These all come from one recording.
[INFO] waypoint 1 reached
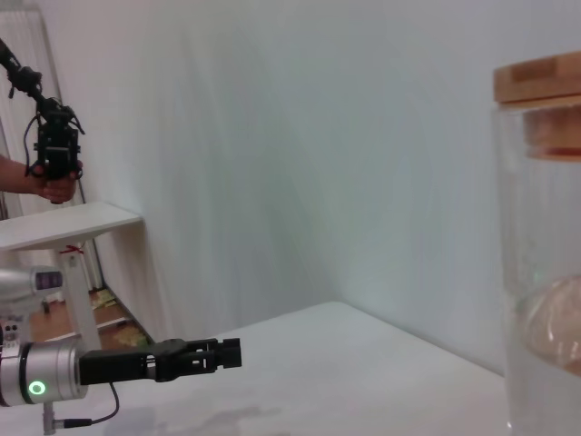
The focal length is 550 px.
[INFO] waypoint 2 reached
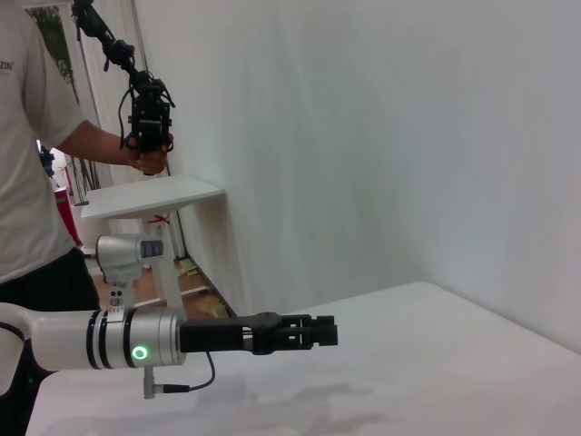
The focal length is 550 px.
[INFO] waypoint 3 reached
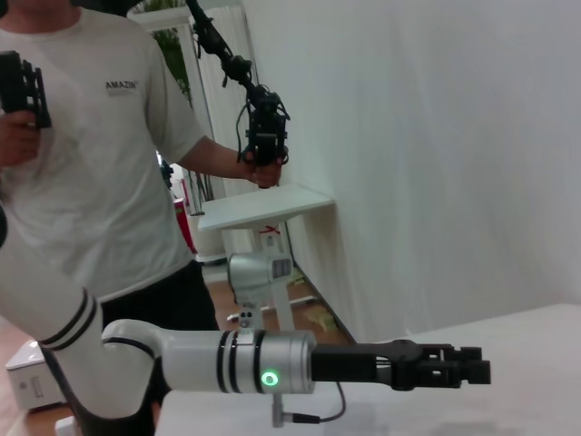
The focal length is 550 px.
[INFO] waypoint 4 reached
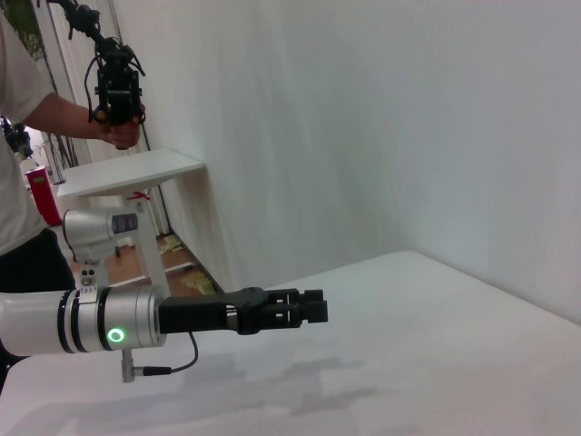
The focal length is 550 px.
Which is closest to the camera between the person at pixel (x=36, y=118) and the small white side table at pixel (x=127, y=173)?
person
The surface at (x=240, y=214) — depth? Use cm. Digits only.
173
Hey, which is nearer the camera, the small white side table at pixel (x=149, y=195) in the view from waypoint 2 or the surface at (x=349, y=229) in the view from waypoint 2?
surface at (x=349, y=229) in the view from waypoint 2
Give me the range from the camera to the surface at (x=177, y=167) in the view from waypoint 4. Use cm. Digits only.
200
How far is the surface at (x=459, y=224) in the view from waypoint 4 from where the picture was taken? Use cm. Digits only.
76
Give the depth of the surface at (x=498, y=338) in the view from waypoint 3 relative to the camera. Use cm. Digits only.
73
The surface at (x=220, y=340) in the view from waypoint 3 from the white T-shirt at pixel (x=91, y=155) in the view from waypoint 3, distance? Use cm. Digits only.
63
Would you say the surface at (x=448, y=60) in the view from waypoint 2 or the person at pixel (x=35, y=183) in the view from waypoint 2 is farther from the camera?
person at pixel (x=35, y=183) in the view from waypoint 2
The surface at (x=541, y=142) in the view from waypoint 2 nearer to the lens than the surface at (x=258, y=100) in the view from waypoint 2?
yes
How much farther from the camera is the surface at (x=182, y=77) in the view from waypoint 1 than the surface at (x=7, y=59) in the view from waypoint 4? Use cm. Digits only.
35
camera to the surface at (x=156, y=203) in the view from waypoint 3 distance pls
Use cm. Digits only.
110
